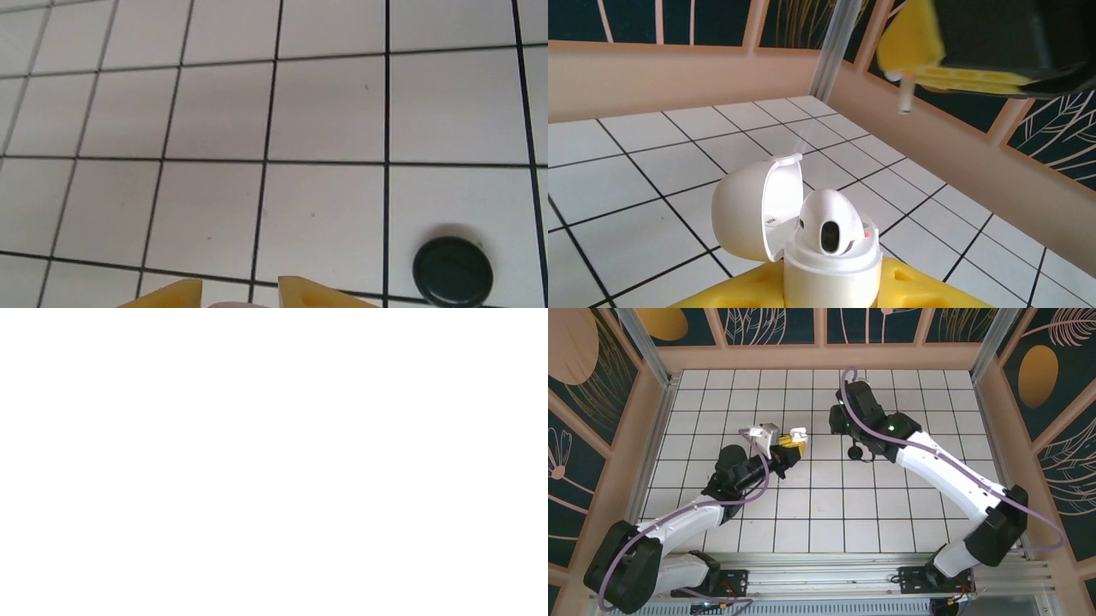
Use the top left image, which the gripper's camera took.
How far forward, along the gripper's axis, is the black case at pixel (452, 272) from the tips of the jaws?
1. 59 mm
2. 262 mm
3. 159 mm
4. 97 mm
3.

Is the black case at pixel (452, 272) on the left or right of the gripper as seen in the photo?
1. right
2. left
1.

